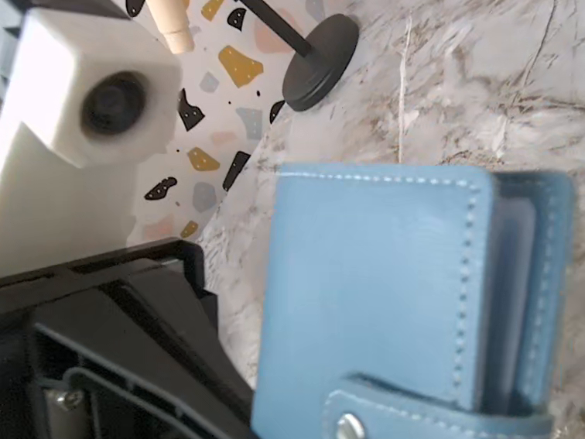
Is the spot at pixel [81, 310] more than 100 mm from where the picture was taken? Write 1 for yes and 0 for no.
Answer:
1
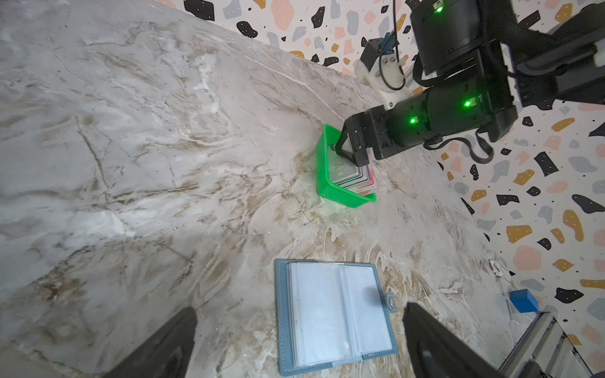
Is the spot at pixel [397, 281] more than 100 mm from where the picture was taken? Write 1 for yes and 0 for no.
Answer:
1
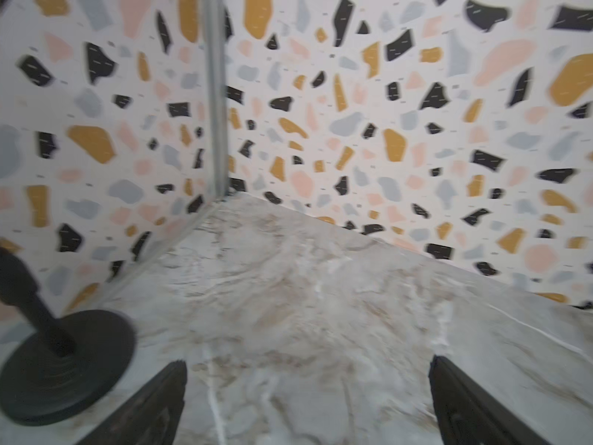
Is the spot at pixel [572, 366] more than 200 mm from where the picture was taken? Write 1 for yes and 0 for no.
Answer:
1
